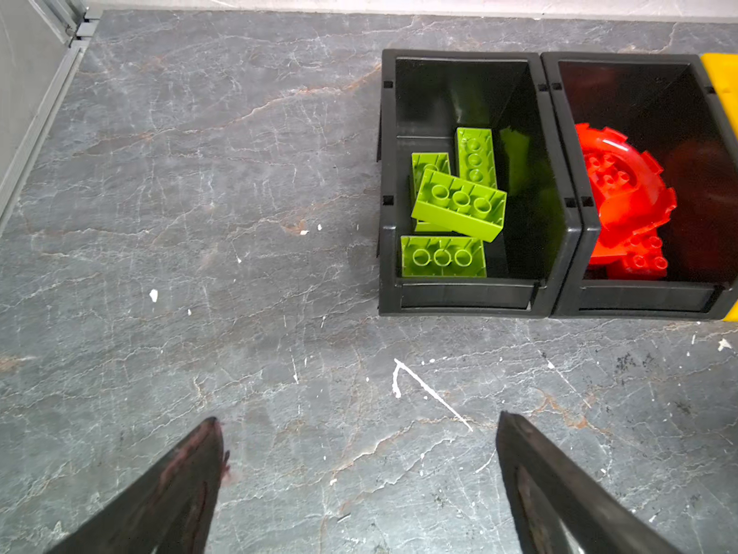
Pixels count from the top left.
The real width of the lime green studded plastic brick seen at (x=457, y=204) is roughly 1.5 inches.
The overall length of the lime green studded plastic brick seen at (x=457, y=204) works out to 2.5 inches.
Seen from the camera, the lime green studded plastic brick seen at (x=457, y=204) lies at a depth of 8.9 inches.
